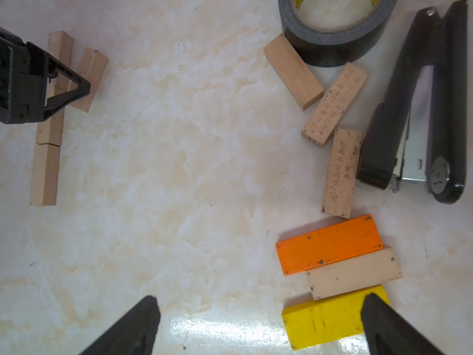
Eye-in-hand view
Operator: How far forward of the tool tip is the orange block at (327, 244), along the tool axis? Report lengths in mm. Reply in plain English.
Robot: Along where the gripper points, the separation between its tips and the orange block at (327, 244) is 87 mm.
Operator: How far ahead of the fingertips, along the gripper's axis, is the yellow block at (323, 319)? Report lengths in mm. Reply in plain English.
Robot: The forward distance from the fingertips along the gripper's pointing direction to the yellow block at (323, 319) is 54 mm.
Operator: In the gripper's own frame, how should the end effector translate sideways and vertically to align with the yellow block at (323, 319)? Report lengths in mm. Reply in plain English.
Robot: In the end effector's frame, pointing the fingers straight at the yellow block at (323, 319) calls for a shift of 57 mm to the right and 90 mm down.
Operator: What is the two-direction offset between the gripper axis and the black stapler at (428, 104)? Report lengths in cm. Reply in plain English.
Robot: The alignment correction needed for the black stapler at (428, 104) in the end effector's frame is 14.0 cm to the right and 6.6 cm up.
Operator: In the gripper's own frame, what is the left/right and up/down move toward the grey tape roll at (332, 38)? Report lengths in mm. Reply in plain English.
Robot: The alignment correction needed for the grey tape roll at (332, 38) in the tool frame is 67 mm to the right and 113 mm up.
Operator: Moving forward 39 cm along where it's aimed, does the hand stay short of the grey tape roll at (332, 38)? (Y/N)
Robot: N.
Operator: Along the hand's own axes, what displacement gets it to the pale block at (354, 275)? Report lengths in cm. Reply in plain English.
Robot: Using the gripper's own axes, the move from the fingertips to the pale block at (354, 275) is 8.4 cm to the right, 5.7 cm down and 7.0 cm forward.
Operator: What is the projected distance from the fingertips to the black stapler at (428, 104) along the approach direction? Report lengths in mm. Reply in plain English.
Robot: The axial distance from the jaws to the black stapler at (428, 104) is 123 mm.
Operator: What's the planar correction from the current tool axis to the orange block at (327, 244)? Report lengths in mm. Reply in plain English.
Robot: Aligning the claw with the orange block at (327, 244) in the gripper's frame takes 62 mm to the right and 41 mm down.
